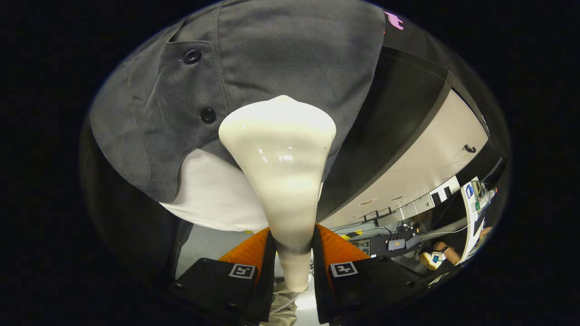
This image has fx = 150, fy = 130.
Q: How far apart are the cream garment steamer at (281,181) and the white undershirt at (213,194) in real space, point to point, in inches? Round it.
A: 7 inches
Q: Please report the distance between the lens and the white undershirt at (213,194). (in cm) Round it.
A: 22 centimetres
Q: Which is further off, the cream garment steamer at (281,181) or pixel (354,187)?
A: pixel (354,187)
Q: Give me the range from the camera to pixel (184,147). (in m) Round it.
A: 0.14 metres
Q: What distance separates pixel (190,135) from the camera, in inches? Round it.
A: 5 inches
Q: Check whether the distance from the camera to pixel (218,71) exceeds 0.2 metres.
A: no
